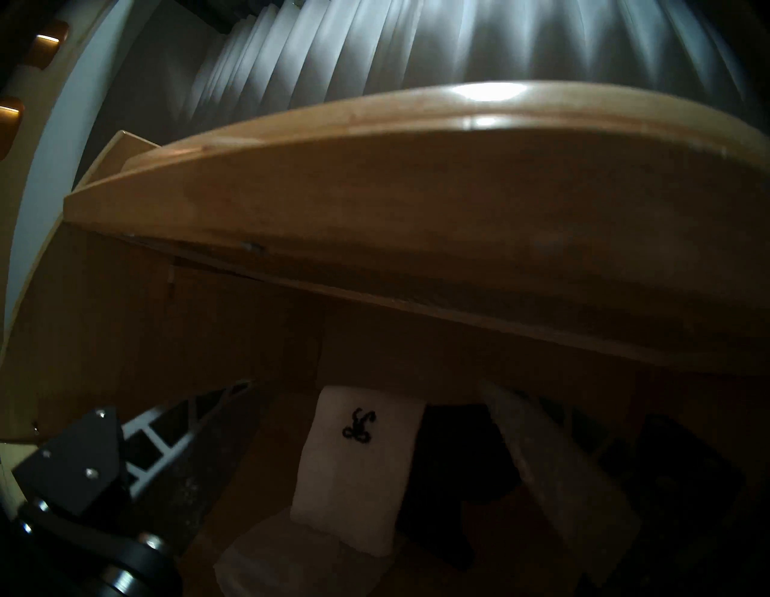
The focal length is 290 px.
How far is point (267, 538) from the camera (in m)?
0.14
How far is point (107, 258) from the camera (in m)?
0.17
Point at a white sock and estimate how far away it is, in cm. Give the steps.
Pixel: (353, 471)
Edge pixels: (337, 538), (373, 391)
Apparent size = √((373 − 337)² + (538 − 391)²) = 151 px
Actual size ≈ 8.8 cm
Depth = focal length × actual size ÷ apparent size = 290 × 8.8 ÷ 151 = 16.9 cm
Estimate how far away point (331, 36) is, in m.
1.25
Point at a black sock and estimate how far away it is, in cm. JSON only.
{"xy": [454, 459], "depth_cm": 16.2}
